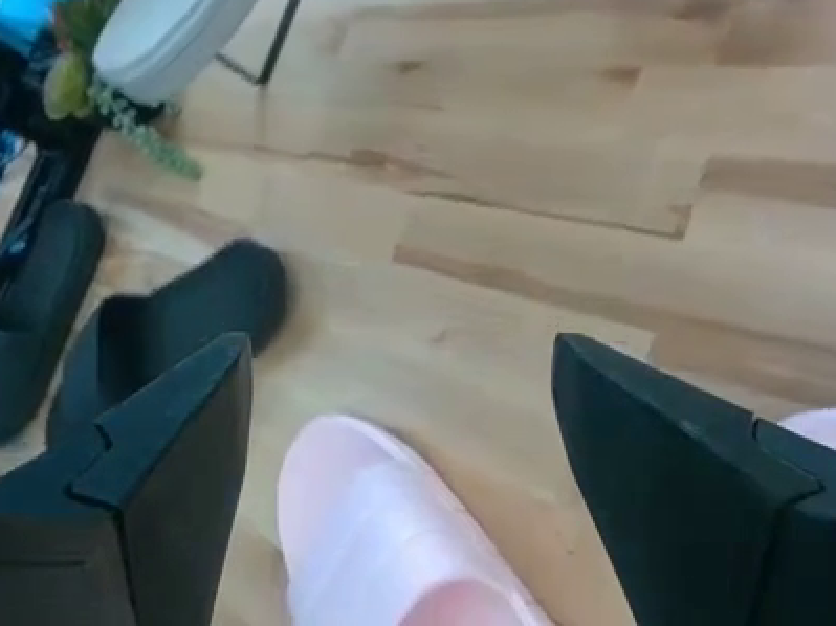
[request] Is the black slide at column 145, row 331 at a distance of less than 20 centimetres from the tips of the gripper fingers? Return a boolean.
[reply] False
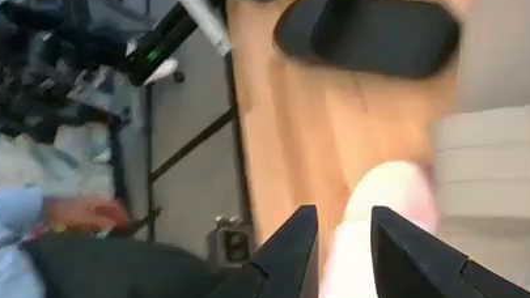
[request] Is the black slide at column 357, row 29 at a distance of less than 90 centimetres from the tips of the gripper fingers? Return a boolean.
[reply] True
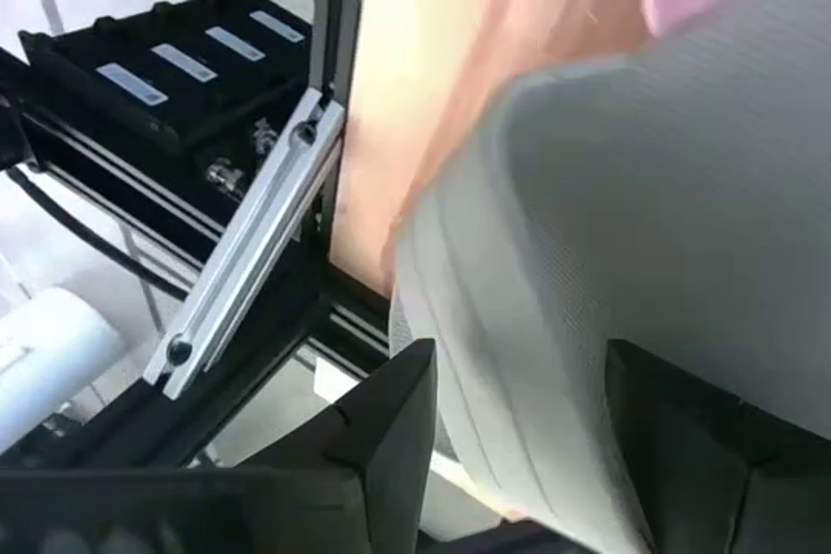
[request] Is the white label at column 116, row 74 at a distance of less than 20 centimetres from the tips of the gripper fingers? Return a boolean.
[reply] False
